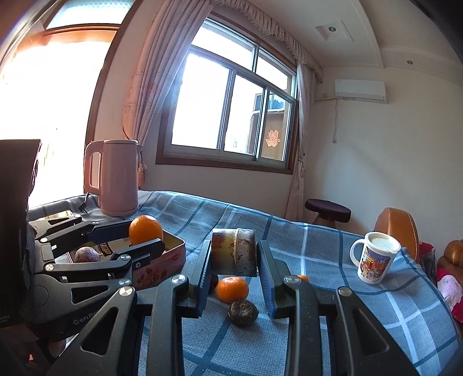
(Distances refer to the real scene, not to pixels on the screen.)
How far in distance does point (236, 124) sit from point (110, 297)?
183.9cm

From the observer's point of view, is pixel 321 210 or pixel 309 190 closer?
pixel 321 210

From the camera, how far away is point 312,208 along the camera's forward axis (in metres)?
1.92

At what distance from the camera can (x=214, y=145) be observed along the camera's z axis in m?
1.61

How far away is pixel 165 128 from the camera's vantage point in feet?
3.84

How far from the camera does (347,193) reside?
207.1 centimetres

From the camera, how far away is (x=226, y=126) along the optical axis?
1579mm

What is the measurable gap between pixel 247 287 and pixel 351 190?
240.4 centimetres

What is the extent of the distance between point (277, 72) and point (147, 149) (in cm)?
203.1

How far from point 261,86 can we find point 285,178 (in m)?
1.23

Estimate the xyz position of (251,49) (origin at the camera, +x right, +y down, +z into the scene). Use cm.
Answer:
(21.2, -172.8, 150.1)

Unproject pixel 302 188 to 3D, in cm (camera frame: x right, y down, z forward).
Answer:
(97.7, -15.3, 238.1)

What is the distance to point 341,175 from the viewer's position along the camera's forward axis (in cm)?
212.6

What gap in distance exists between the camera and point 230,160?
1671mm

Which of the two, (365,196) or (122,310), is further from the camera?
(365,196)

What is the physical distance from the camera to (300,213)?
2428 millimetres

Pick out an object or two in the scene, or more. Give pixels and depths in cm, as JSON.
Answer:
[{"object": "printed mug", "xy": [374, 259], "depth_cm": 26.7}, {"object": "small mandarin", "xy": [232, 288], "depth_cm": 22.7}, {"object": "purple fruit", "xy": [87, 255], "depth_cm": 19.3}, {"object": "dark round fruit", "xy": [242, 312], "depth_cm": 19.8}]

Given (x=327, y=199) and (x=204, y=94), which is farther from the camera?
(x=327, y=199)
